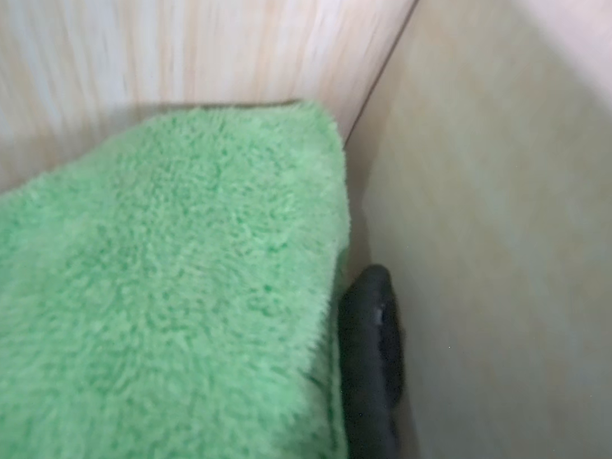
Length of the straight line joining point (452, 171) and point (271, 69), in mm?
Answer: ~48 mm
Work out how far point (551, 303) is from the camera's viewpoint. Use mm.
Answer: ~66 mm
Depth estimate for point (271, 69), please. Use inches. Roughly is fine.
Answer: ~4 in
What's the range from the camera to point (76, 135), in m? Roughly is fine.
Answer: ~0.09 m
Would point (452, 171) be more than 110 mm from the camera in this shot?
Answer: no
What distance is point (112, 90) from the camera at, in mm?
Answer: ~86 mm
